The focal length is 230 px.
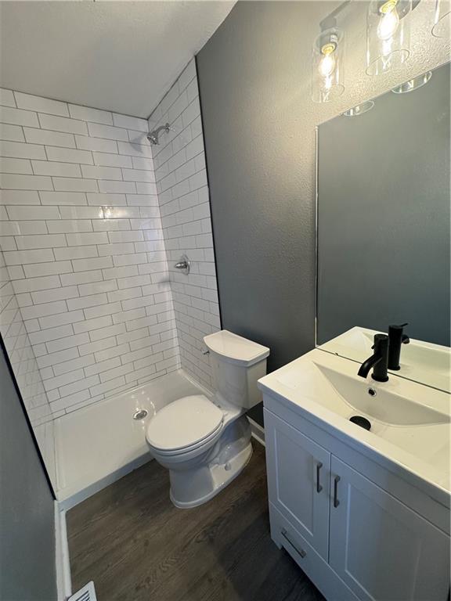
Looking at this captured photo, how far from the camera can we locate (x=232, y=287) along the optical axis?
1.55m

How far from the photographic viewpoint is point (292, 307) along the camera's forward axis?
119 cm

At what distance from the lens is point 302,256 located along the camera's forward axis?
1.09 meters

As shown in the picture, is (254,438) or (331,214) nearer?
(331,214)

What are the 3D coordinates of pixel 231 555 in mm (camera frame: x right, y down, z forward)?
(26, 1149, 1058)

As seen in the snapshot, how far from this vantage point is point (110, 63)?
137cm

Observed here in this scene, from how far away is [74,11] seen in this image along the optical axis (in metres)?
1.06

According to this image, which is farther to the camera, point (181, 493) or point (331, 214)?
point (181, 493)

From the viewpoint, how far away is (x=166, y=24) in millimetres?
1150

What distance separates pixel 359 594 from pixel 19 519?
1093 millimetres

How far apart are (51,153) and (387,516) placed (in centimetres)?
252

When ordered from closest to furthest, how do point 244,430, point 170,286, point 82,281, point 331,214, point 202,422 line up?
point 331,214, point 202,422, point 244,430, point 82,281, point 170,286

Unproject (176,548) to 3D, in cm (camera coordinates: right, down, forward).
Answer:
(-23, 117, 111)

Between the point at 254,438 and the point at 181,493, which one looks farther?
the point at 254,438

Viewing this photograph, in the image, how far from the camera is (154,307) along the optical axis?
2.28 metres

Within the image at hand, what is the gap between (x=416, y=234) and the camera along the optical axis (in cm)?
76

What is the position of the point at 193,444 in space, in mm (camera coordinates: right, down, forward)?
(-153, 692, 1130)

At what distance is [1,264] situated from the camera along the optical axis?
1.54 m

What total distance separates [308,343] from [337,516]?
0.64 m

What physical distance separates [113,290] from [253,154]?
1.56 m

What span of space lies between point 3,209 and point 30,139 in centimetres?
51

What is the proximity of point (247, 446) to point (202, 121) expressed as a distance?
2.09 meters

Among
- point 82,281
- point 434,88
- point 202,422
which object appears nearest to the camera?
point 434,88
